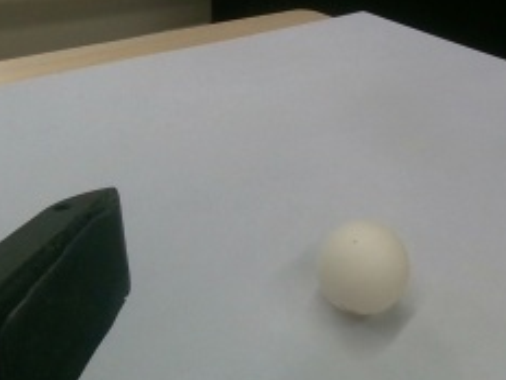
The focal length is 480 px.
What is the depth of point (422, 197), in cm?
29.1
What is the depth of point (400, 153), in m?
0.331
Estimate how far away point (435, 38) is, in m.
0.565
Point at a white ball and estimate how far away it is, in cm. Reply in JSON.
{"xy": [363, 258], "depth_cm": 18.9}
